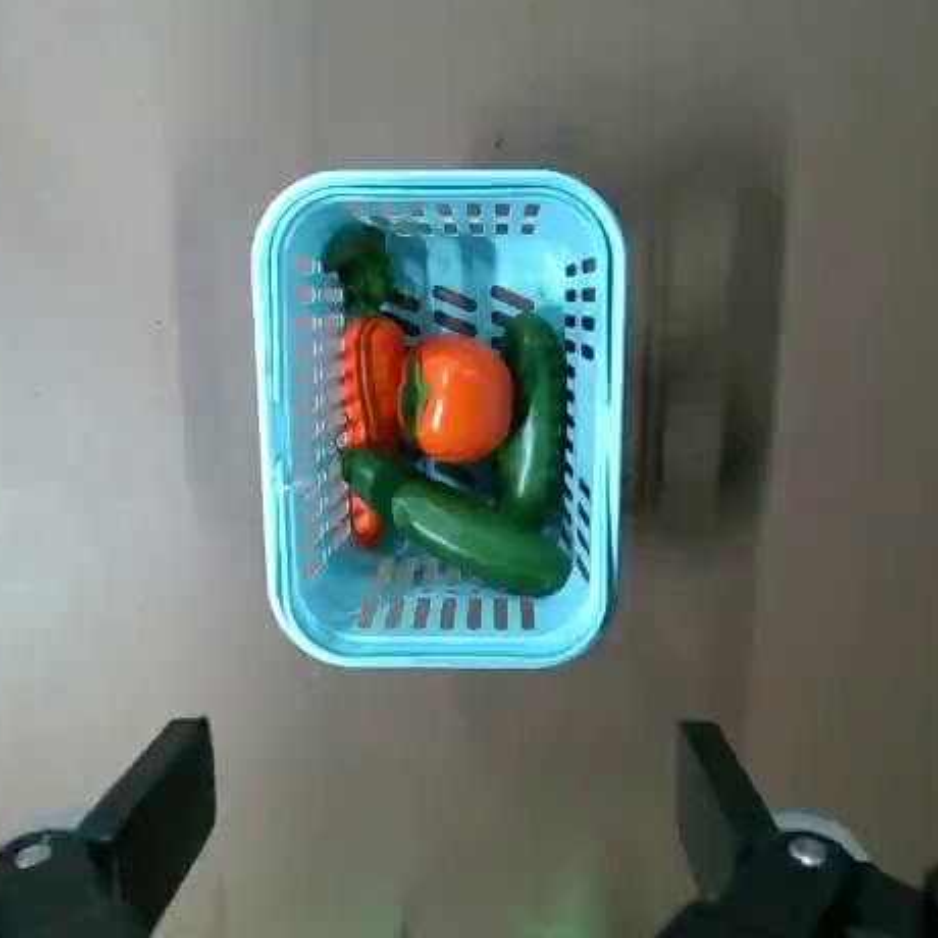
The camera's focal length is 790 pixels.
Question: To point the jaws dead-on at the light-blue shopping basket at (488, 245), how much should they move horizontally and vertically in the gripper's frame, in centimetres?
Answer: You'd move 0.3 cm to the right and 15.2 cm up.

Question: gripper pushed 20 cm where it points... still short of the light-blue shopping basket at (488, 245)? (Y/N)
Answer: Y

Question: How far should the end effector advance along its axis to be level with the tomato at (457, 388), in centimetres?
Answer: Estimated 34.6 cm.

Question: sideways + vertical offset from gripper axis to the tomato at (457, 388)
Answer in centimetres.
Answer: Aligning the claw with the tomato at (457, 388) in gripper coordinates takes 1.5 cm to the left and 5.5 cm up.

